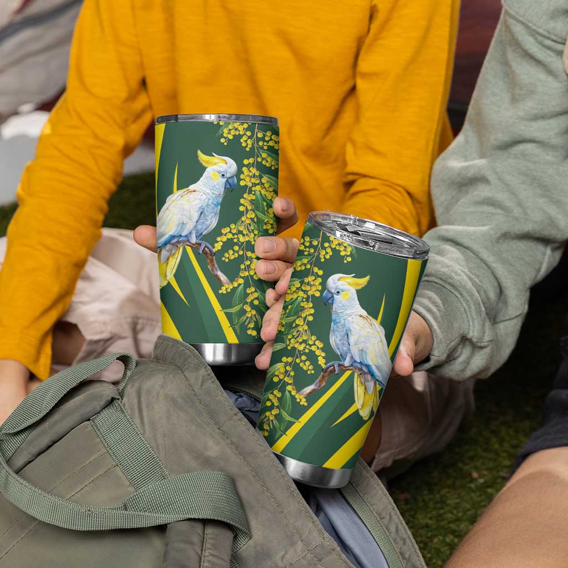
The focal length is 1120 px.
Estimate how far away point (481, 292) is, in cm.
89.6
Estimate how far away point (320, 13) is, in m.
1.013
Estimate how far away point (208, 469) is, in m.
0.727
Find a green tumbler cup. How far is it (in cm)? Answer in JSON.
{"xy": [215, 228], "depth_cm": 75.8}
